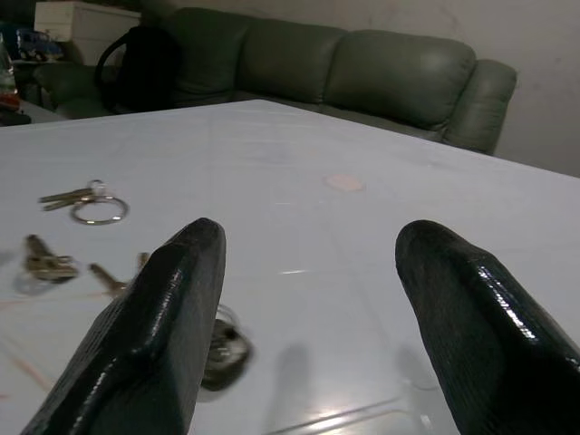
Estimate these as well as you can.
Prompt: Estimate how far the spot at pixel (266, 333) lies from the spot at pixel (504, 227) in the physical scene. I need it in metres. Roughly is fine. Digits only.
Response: 0.32

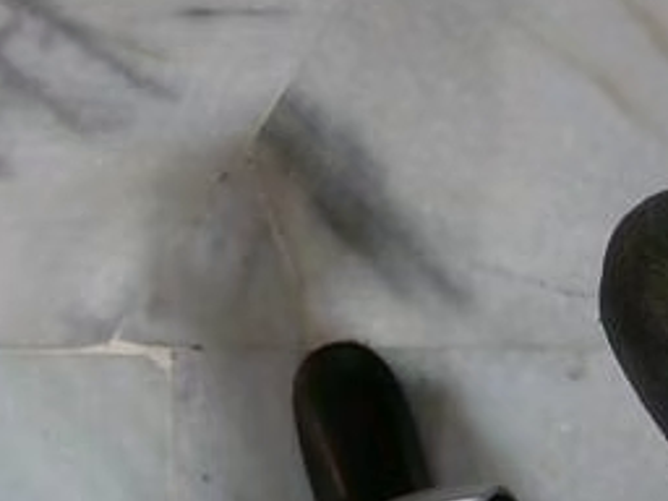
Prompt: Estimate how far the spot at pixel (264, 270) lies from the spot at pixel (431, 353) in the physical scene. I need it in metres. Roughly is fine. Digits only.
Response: 0.12

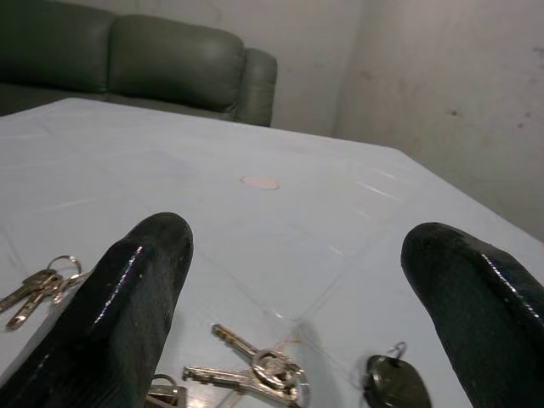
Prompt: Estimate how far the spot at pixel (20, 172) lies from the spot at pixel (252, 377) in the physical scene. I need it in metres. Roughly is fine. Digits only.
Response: 0.33

